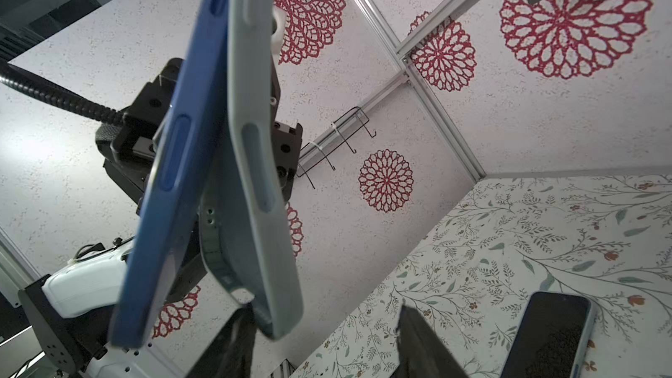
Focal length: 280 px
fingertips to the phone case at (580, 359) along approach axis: 12.4 cm
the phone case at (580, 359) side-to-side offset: Right by 28.6 cm
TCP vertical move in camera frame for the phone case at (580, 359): Down
